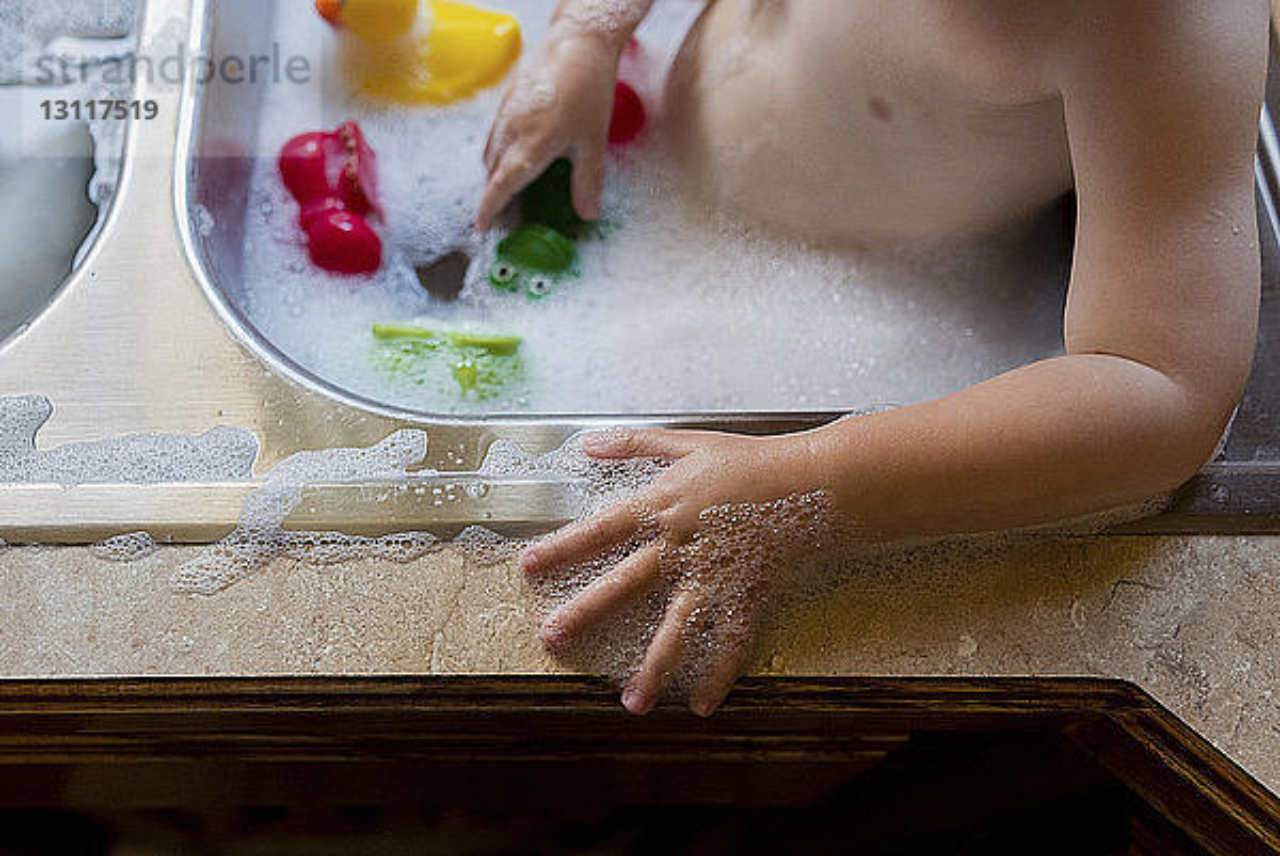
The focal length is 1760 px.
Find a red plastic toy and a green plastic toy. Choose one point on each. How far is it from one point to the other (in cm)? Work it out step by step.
Red plastic toy: at (336, 197), depth ≈ 87.0 cm
Green plastic toy: at (451, 357), depth ≈ 81.6 cm
Gap in the image plane ≈ 10.3 cm
Depth gap = 87.0 − 81.6 = 5.4 cm
Total distance = √(gap in the image plane² + depth gap²) = √(10.3² + 5.4²) = 11.6 cm
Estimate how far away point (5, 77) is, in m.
0.894
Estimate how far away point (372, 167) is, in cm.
88.4
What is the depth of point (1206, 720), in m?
0.613
